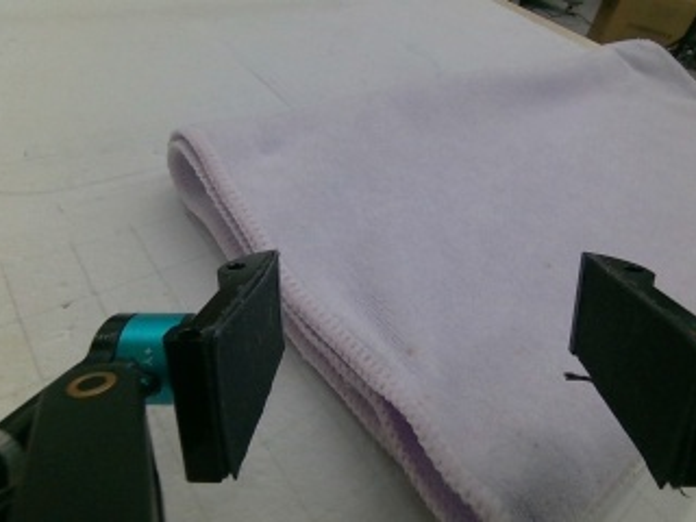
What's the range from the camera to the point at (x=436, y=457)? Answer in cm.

Close to 9.0 cm.

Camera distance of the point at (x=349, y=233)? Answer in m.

It's 0.182 m away.

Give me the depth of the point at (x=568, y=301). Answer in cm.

It's about 17.7 cm away.

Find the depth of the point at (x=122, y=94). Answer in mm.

About 238 mm from the camera.

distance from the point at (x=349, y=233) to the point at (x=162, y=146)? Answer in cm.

They're about 9.5 cm apart.

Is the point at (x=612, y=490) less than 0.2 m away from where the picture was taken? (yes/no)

yes

